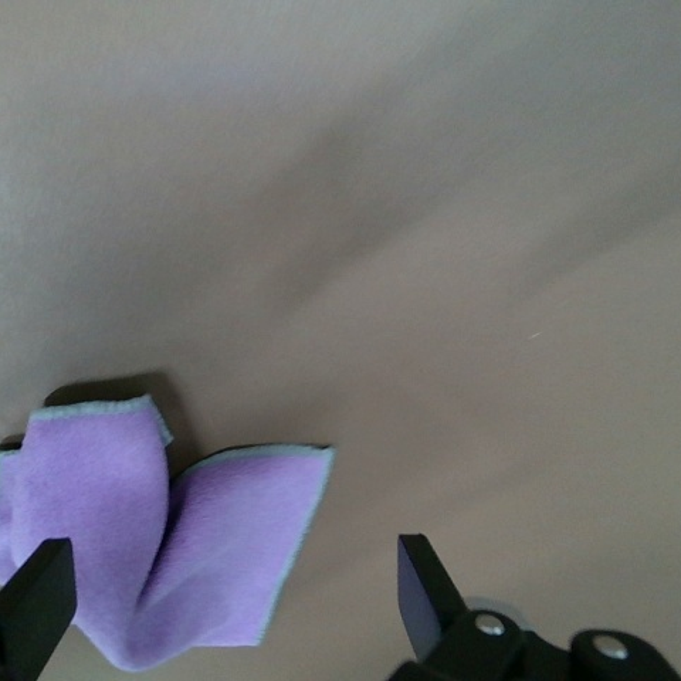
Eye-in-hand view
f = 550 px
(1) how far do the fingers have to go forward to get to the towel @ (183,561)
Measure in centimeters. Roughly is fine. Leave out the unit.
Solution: 12
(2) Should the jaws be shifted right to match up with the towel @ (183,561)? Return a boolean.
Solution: False
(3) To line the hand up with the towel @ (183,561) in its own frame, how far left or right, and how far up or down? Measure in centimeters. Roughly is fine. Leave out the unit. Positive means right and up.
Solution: (-4, -7)
